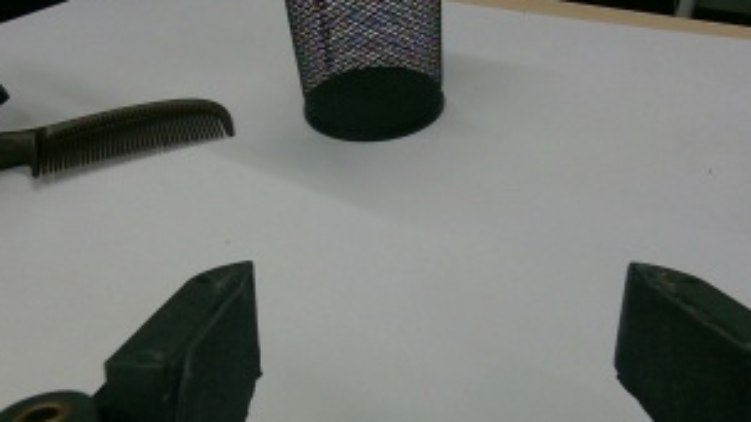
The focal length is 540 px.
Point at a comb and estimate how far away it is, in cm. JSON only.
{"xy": [122, 132], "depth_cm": 30.7}
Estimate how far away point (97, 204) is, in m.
0.268
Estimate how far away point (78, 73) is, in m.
0.386
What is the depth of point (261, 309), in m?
0.210
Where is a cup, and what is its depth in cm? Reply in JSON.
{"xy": [363, 8], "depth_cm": 24.7}
